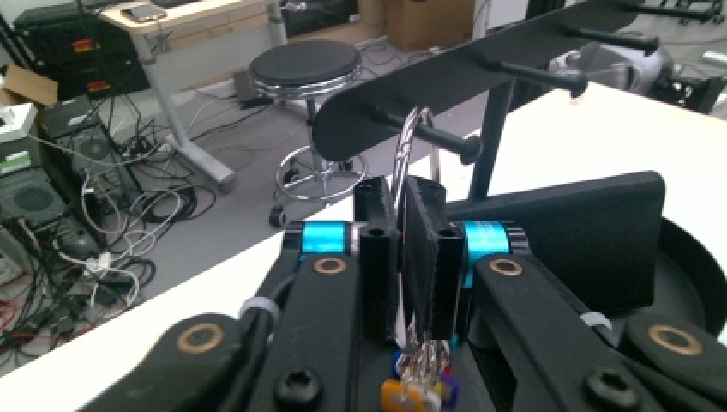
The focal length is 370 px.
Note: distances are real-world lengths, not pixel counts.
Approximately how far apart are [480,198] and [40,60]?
101.29 inches

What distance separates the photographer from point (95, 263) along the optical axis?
1.166 metres

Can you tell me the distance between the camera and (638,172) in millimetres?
244

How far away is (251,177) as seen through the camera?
1520mm

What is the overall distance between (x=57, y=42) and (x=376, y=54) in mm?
1779

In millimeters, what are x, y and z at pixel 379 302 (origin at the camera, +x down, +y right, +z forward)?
(23, 4, 87)

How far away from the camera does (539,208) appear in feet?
0.765

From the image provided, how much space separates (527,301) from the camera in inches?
2.46

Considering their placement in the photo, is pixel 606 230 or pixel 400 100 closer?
pixel 400 100

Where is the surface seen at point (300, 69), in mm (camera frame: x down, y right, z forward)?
(-354, -164, 967)

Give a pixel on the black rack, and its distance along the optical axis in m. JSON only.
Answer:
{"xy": [480, 64], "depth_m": 0.159}

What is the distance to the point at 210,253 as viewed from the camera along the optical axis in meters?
1.222

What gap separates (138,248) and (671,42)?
3.084 m

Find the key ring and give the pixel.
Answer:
(405, 146)

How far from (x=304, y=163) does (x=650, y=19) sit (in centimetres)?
277.1

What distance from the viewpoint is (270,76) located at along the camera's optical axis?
0.949 m

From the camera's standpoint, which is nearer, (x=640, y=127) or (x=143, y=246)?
(x=640, y=127)

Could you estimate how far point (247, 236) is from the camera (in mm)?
1270
